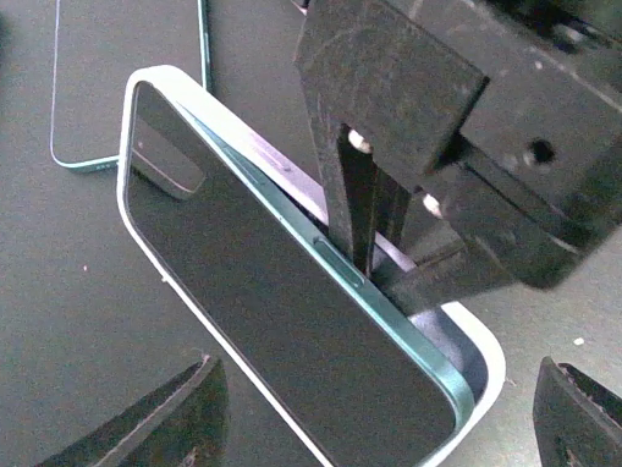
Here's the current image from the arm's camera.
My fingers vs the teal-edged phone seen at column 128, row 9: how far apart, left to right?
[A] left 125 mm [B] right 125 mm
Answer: A
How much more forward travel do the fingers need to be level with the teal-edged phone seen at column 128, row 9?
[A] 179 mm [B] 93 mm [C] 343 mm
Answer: A
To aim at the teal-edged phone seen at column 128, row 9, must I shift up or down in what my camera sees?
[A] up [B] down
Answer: A
